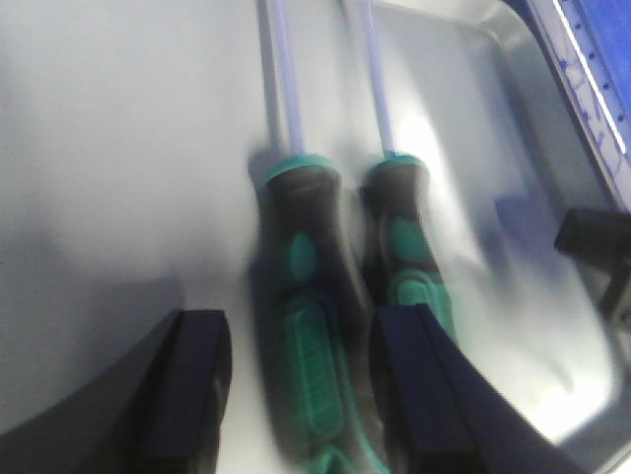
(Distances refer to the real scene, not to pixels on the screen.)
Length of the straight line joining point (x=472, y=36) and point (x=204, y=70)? around 18 centimeters
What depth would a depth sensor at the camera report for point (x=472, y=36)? around 28 centimeters
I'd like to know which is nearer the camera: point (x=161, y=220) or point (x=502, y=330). point (x=161, y=220)
